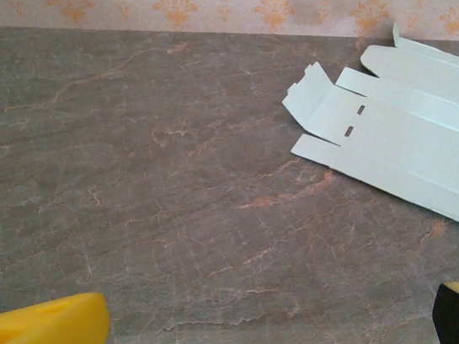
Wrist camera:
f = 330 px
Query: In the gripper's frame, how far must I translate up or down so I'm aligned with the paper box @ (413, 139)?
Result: The TCP, moving up or down in the gripper's own frame to center on the paper box @ (413, 139), needs to go 5.4cm down.
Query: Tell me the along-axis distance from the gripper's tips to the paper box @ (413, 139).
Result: Around 29.4cm forward.
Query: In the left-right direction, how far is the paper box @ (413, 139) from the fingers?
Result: Roughly 16.4cm to the right for the paper box @ (413, 139).
